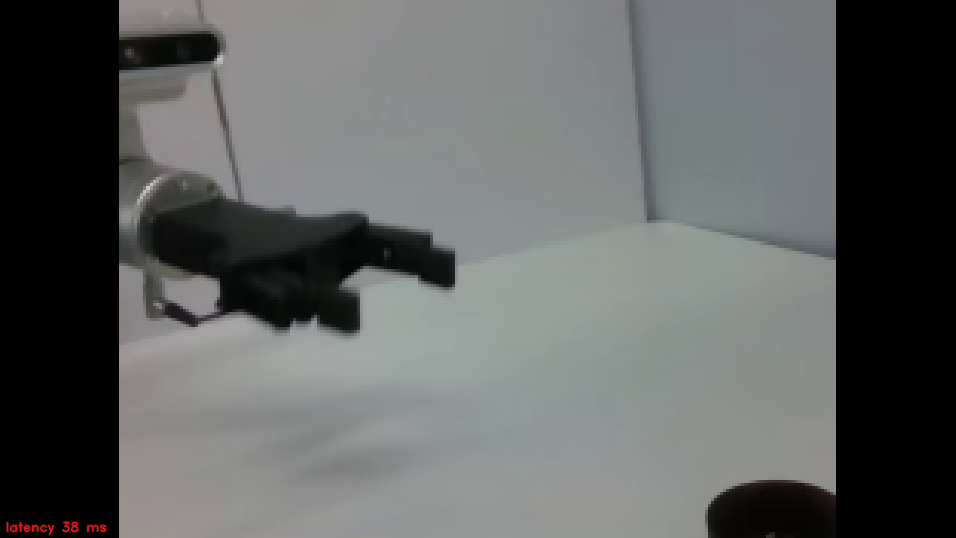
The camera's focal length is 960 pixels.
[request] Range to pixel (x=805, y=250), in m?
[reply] 0.803
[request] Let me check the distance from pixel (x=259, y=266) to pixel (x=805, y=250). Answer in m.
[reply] 0.520
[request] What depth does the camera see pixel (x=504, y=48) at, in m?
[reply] 0.885
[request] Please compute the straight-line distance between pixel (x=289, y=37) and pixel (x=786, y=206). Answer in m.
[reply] 0.444
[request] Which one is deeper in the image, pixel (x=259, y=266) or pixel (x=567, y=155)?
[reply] pixel (x=567, y=155)
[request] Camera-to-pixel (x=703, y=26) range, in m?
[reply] 0.844
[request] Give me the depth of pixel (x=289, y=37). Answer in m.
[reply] 0.818
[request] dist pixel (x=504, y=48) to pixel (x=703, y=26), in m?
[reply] 0.181
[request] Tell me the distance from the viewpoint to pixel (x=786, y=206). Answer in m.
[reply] 0.810
